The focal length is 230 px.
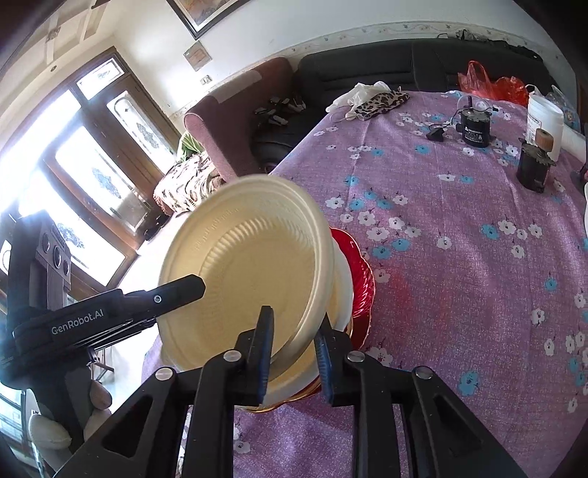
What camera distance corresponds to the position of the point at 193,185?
168.5cm

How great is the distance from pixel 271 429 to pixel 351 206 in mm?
292

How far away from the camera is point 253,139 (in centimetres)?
127.0

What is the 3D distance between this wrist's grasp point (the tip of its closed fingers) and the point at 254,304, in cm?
4.5

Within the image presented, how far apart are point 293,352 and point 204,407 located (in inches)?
2.00

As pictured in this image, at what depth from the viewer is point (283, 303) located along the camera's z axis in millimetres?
153

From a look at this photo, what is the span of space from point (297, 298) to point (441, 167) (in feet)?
0.998

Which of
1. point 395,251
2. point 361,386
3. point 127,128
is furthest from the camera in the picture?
point 127,128

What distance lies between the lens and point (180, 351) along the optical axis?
0.135m

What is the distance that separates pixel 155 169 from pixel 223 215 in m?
3.130

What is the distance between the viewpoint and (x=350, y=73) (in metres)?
1.057

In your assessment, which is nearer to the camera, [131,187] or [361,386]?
[361,386]

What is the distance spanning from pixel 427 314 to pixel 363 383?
16.4 centimetres

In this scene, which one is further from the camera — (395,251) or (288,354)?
(395,251)

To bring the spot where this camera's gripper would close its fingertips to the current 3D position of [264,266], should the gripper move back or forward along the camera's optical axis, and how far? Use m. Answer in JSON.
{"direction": "forward", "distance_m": 0.042}

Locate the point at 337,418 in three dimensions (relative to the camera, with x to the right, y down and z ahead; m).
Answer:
(0.042, 0.148, 0.161)

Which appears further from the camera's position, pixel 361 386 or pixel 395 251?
pixel 395 251

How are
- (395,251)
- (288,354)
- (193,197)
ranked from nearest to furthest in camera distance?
(288,354)
(395,251)
(193,197)

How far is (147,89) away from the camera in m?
2.035

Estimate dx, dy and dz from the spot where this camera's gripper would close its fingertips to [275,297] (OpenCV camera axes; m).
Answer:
(-0.012, -0.005, 0.029)

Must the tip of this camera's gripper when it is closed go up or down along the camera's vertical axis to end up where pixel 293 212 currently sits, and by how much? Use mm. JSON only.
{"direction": "up", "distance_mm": 63}

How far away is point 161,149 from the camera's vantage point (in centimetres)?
253.7

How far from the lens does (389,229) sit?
10.02 inches

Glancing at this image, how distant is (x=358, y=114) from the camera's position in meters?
0.438

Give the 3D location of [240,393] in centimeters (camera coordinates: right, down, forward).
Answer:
(-1.6, 4.5, 6.2)

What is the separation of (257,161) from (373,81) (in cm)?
93.6

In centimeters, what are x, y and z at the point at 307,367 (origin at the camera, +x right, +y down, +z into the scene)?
(0.9, 5.7, 10.3)
